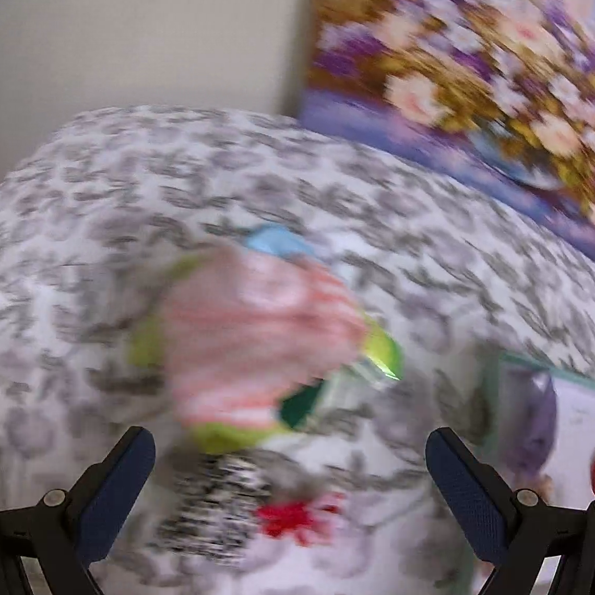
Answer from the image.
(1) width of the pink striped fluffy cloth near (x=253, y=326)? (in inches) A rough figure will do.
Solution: Approximately 5 inches.
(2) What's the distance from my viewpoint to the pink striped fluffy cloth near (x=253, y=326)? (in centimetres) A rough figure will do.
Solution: Approximately 19 centimetres.
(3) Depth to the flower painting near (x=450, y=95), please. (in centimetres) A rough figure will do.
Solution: Approximately 28 centimetres.
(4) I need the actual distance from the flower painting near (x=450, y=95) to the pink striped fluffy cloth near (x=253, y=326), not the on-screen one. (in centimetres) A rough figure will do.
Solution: Approximately 39 centimetres.
